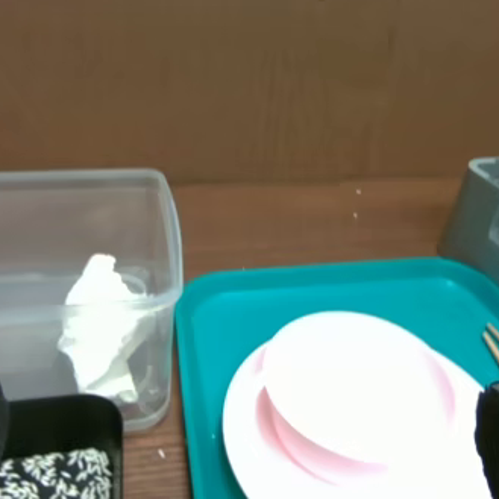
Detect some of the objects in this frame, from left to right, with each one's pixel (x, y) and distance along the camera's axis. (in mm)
- crumpled white tissue: [99, 335]; 284 mm
- white plate: [257, 458]; 292 mm
- pink bowl: [332, 467]; 272 mm
- white plate: [404, 349]; 338 mm

